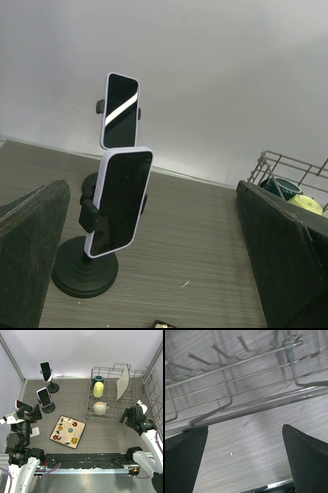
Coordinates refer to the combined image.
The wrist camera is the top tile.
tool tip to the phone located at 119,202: 22 cm.
